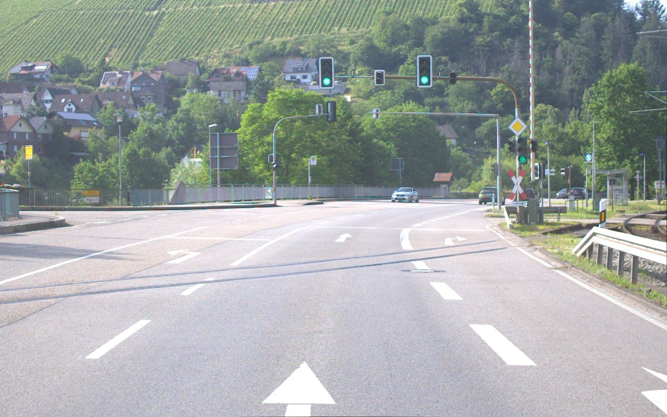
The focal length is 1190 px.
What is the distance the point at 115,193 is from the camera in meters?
62.9

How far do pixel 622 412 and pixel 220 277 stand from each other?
12.5 metres

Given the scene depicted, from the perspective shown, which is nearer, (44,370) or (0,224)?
(44,370)

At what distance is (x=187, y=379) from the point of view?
376 inches

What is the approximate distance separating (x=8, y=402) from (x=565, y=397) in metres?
4.11

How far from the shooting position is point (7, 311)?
1419 cm

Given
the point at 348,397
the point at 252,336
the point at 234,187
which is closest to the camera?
the point at 348,397

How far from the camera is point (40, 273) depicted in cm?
2047

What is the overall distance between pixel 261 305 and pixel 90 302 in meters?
2.25

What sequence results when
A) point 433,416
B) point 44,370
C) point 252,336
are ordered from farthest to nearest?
1. point 252,336
2. point 44,370
3. point 433,416

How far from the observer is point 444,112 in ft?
244

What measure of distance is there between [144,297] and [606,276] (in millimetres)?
8497

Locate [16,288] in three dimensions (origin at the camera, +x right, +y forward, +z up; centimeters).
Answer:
(-464, 1758, -123)

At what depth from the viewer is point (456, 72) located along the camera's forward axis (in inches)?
1919

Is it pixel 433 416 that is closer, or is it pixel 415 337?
pixel 433 416

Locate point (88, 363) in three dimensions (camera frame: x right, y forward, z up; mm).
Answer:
(-2089, 10223, -1357)

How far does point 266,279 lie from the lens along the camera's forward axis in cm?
2021

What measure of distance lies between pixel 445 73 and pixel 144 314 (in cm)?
3639

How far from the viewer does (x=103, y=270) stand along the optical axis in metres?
21.4

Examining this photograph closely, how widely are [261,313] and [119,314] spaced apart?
1699 millimetres

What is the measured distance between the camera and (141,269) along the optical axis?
22.0 meters

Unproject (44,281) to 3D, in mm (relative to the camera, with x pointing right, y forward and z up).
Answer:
(-4535, 18834, -1212)
